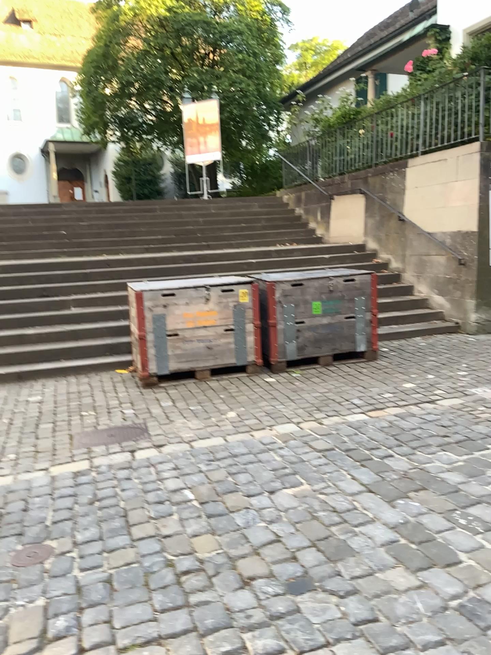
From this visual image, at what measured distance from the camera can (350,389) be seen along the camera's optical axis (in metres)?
4.75

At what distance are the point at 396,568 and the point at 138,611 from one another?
39.9 inches

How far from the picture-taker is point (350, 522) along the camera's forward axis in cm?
255

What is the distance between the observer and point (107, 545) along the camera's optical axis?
8.08 ft

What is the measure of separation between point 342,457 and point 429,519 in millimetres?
817

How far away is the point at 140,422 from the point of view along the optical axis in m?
4.09

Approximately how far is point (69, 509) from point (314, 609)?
4.78 ft

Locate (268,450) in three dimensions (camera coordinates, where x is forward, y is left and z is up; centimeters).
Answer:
(347, -15, -83)

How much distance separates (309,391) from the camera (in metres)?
4.74

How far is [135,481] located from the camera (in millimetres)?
3105

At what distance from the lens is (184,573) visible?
86.8 inches

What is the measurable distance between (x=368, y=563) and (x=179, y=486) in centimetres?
118

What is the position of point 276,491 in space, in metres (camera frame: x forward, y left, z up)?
(2.91, -0.17, -0.91)

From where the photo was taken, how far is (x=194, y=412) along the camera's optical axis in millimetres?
4281

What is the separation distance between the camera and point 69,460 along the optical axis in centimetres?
346

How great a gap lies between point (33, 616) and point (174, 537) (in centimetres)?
68

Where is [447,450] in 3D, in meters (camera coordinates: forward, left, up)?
(3.31, -1.23, -0.79)
